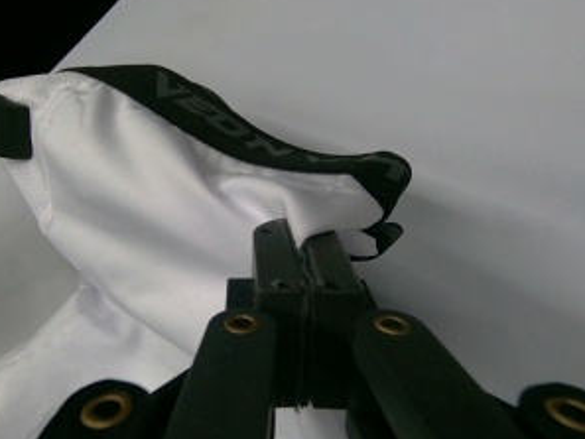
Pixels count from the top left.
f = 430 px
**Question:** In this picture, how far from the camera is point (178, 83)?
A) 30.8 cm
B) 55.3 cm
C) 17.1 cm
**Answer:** C

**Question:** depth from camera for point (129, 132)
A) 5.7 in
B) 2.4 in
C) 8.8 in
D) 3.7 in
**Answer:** A

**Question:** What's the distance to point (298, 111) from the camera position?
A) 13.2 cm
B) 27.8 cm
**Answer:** B

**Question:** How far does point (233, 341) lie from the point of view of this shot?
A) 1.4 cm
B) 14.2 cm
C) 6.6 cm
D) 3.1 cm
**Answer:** C

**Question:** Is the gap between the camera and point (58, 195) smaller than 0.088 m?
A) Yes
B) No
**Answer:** B

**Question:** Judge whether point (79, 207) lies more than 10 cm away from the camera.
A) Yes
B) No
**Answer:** A

